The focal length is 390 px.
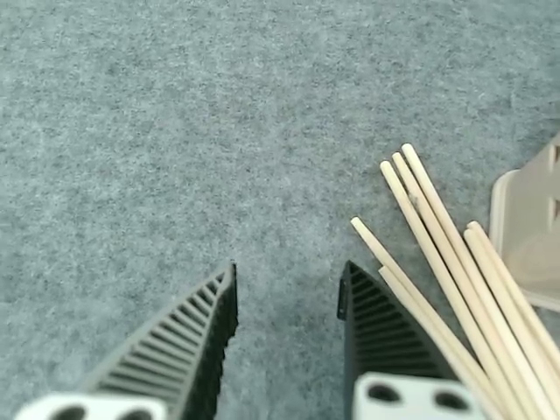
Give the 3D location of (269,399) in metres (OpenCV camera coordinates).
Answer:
(-0.004, 0.081, 0.171)

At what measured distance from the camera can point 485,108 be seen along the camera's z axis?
0.760 feet

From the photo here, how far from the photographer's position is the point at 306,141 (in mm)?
224

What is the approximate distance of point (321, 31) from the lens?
25.8 cm

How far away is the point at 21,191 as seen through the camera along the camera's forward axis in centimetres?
20.8

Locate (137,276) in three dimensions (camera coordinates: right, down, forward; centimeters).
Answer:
(-6.8, 3.1, 19.1)

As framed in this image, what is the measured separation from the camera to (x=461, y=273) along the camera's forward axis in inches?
7.06

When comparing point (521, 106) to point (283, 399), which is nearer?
point (283, 399)

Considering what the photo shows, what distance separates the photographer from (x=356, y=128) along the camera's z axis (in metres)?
0.227

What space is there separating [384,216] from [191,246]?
0.100 m

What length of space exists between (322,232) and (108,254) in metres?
0.107

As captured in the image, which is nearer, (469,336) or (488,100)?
(469,336)

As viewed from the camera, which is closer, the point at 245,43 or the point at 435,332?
the point at 435,332

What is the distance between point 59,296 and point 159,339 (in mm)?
117

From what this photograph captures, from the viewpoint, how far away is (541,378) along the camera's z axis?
16.0 centimetres

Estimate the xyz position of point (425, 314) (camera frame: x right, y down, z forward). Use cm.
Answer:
(6.5, 4.5, 17.5)

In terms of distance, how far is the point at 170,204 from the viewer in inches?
8.09

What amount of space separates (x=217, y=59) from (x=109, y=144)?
8.3 cm

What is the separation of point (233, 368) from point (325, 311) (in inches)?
1.93

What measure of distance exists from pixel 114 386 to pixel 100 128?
0.588ft

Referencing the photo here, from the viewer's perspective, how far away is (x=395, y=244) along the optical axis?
198mm
